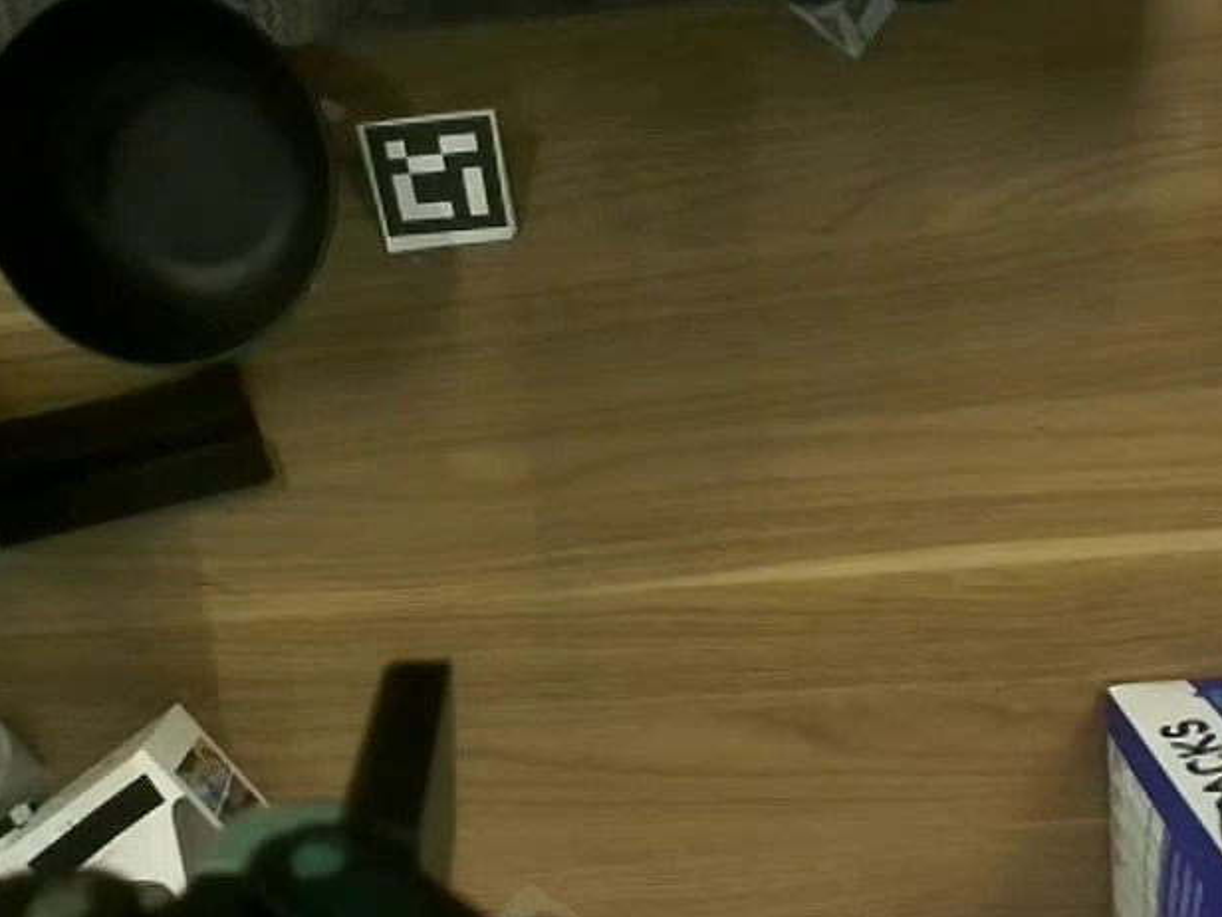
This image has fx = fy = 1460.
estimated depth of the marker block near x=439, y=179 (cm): 72.1
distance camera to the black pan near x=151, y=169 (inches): 29.1
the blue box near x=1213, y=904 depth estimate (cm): 65.9
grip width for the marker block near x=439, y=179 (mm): 70
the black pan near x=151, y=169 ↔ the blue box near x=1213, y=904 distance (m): 0.619
